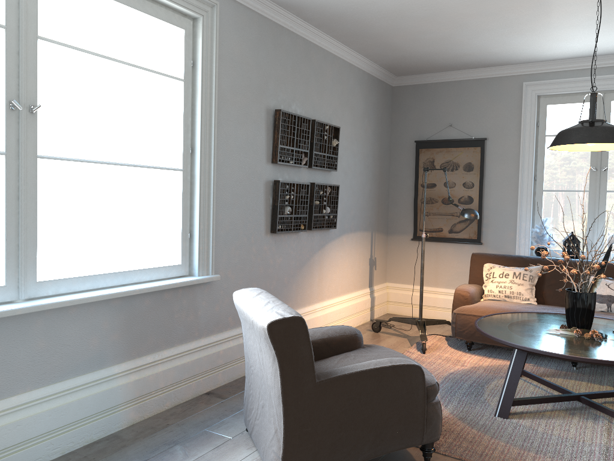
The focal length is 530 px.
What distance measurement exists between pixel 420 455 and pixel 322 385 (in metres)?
0.81

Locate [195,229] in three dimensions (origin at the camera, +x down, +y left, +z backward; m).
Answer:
(-0.01, 0.72, -3.45)

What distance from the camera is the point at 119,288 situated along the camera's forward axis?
2932 millimetres

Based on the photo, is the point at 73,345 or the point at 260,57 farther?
the point at 260,57

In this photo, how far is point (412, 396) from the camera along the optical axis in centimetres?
245

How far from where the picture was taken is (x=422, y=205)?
6.01 metres

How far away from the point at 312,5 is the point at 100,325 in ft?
8.85

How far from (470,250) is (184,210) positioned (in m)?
3.54

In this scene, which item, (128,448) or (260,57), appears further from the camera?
(260,57)

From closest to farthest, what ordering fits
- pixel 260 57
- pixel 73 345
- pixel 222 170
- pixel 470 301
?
pixel 73 345
pixel 222 170
pixel 260 57
pixel 470 301

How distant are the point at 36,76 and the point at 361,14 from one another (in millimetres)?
2522

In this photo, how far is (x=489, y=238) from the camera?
18.7 feet

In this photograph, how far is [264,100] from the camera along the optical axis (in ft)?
13.2

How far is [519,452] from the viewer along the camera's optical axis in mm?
2762

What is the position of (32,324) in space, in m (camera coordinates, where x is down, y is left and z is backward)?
(0.44, 1.29, -2.51)

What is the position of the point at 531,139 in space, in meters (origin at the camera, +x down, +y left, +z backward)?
(-0.93, -2.29, -5.44)

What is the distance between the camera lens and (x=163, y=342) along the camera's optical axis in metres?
3.23

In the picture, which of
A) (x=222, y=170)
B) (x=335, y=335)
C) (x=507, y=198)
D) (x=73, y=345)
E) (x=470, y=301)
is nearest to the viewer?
(x=73, y=345)

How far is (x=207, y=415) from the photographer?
3.16 metres

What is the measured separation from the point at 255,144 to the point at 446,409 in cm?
224

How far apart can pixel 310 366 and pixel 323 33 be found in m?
3.22

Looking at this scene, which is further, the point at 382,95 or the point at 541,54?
the point at 382,95

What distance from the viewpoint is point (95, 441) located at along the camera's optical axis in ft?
9.14
